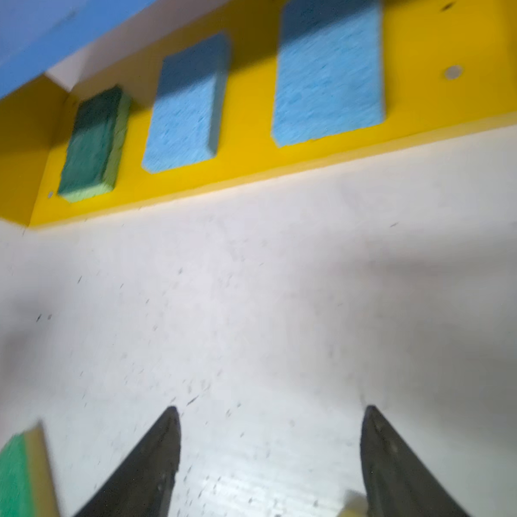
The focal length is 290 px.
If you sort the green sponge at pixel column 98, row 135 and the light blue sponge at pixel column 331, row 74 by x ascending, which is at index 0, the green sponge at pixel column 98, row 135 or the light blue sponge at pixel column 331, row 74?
The green sponge

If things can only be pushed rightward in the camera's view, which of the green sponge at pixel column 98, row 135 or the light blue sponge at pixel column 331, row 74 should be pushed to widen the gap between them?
The light blue sponge

